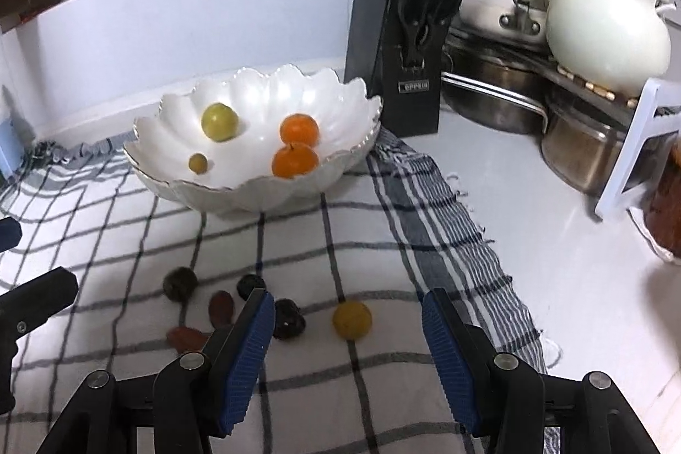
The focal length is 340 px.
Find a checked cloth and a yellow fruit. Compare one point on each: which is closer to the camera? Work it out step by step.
Checked cloth: pixel (347, 445), depth ≈ 16.2 cm
Yellow fruit: pixel (353, 318), depth ≈ 21.2 cm
Compare the depths: 16.2 < 21.2
Answer: checked cloth
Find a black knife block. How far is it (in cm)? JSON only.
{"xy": [403, 72], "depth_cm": 38.0}
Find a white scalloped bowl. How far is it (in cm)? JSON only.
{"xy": [253, 146], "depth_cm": 39.8}
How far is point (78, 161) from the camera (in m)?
0.40
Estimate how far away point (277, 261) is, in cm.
27.2
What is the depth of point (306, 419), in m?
0.17
